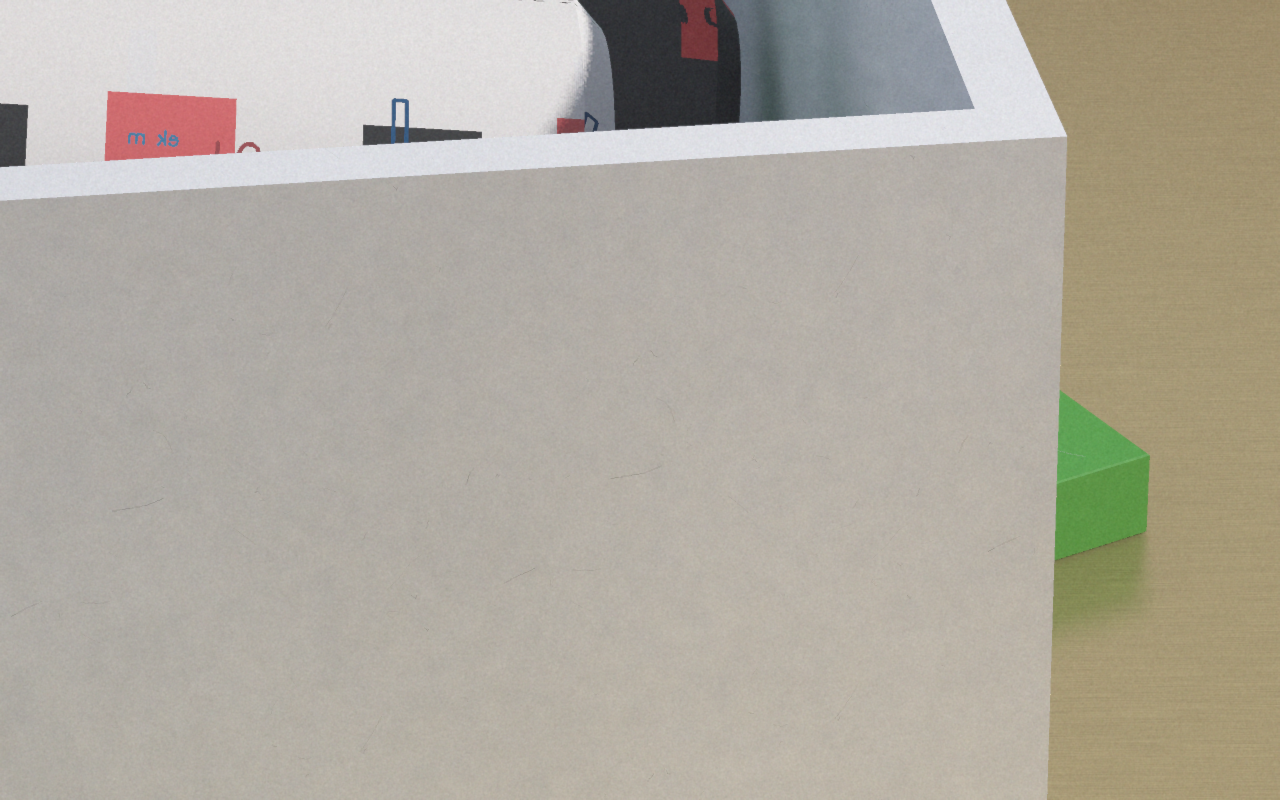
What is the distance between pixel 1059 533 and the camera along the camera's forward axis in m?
0.685

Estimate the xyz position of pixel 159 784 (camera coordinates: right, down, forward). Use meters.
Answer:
(-0.067, 0.053, 0.486)

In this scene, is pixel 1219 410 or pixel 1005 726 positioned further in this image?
pixel 1219 410

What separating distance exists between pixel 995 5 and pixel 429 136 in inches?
4.69

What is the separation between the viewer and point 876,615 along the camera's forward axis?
1.581 feet

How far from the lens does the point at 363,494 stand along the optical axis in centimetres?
46.7

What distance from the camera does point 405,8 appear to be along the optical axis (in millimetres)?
587

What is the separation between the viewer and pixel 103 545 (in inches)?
18.39

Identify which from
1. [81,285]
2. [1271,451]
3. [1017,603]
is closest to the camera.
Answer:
[81,285]

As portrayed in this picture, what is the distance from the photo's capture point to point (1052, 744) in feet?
2.073

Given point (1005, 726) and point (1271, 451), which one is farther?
point (1271, 451)

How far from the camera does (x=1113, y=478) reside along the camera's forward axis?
0.685 m

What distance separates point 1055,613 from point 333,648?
0.748ft

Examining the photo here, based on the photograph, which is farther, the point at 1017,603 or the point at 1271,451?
the point at 1271,451

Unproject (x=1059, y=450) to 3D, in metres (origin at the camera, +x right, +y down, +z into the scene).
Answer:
(0.082, 0.010, 0.690)

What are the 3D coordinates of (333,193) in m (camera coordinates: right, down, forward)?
(-0.039, -0.026, 0.445)

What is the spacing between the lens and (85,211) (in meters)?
0.444

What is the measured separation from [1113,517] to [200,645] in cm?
26.3

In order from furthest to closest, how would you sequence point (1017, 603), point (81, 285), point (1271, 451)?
point (1271, 451)
point (1017, 603)
point (81, 285)

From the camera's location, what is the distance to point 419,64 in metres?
0.577

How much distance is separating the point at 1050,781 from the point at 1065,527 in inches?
3.03

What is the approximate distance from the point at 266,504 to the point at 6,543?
35 mm

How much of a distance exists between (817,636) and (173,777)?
0.091 m
